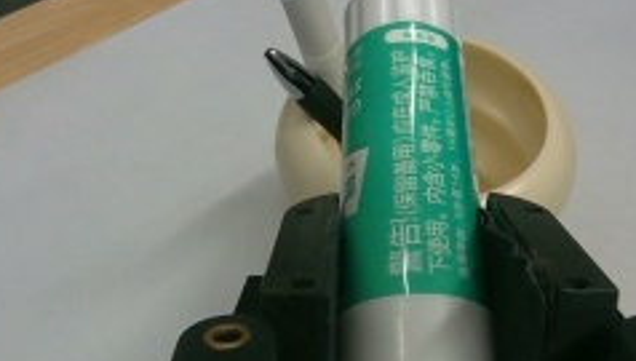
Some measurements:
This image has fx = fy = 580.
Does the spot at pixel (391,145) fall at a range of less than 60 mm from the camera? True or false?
false
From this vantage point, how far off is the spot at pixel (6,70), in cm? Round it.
39 cm
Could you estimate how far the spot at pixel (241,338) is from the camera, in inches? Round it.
3 in
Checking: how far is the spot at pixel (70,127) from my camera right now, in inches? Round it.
13 in
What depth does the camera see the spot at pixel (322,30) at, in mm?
175 mm
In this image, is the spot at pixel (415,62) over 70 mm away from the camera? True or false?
true
